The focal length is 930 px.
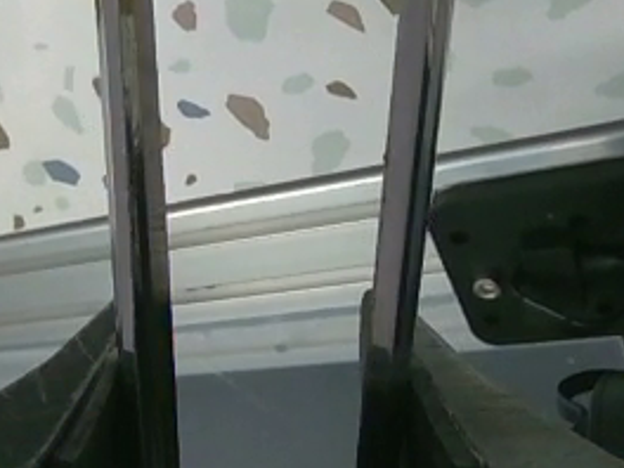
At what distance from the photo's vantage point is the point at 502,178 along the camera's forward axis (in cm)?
31.4

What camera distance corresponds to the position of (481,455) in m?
0.083

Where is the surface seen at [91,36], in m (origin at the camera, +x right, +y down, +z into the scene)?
(-0.077, -0.069, 0.318)

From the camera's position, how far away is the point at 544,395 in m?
0.372

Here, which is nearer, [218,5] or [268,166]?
[218,5]

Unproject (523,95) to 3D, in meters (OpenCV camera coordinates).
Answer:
(0.066, -0.044, 0.294)

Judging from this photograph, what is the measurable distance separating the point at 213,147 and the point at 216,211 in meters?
0.030

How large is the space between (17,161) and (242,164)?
97 mm

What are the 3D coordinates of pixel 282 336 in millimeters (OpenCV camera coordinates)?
(-13, 43, 393)

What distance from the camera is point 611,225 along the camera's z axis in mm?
306

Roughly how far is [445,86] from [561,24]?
4.1cm

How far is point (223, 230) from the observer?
0.364m

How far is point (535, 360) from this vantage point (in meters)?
0.360

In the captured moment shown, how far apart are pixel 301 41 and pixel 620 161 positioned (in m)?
0.109

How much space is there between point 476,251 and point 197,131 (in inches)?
4.25

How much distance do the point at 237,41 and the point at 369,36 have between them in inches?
1.76

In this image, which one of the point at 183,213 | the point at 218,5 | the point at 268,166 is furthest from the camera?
the point at 183,213

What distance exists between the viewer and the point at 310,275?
0.368 m

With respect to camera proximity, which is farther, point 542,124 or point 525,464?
point 542,124

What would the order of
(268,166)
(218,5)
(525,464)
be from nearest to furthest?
(525,464) → (218,5) → (268,166)

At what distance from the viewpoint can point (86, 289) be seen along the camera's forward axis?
409 millimetres

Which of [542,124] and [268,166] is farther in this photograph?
[268,166]

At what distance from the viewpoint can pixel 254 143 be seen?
1.093 feet
